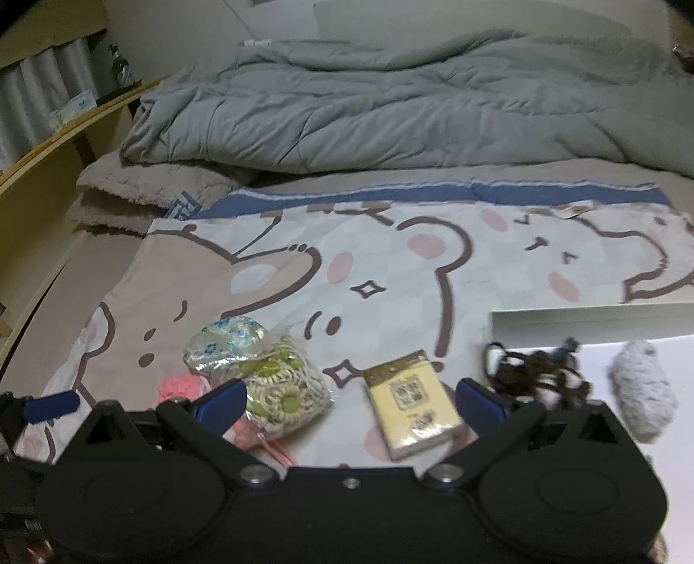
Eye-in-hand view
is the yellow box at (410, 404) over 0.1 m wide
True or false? false
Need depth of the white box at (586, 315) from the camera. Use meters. The white box at (586, 315) sits about 0.224 m away.
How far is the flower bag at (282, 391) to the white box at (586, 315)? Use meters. Estimated: 0.255 m.
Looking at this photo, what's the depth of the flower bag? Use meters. Approximately 0.220 m.
